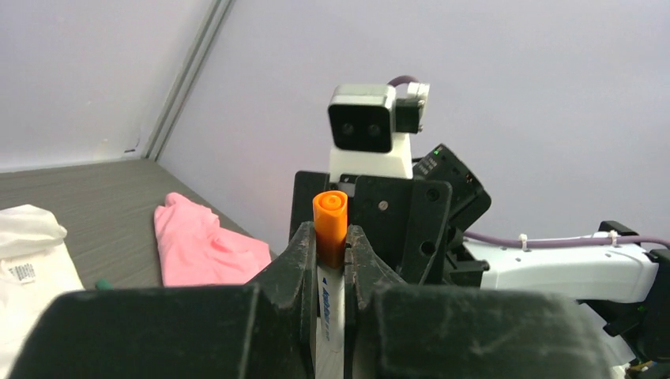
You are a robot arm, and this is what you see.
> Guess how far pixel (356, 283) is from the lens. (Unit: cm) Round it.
8 cm
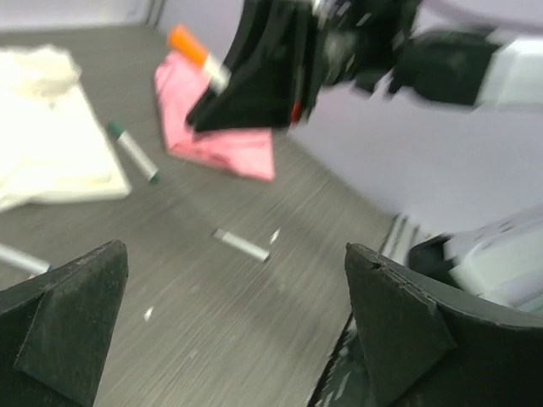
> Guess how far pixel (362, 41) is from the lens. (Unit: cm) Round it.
32 cm
